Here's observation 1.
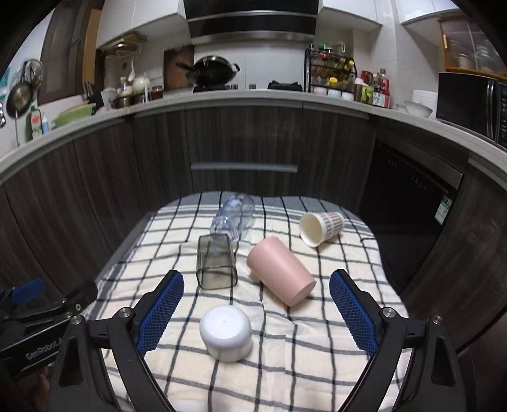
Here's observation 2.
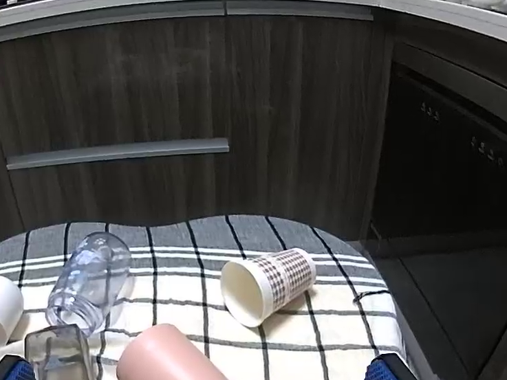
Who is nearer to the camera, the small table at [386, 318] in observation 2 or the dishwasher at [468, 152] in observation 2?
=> The small table.
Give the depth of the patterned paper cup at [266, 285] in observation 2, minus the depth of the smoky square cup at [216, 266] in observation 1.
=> 0.133 metres.
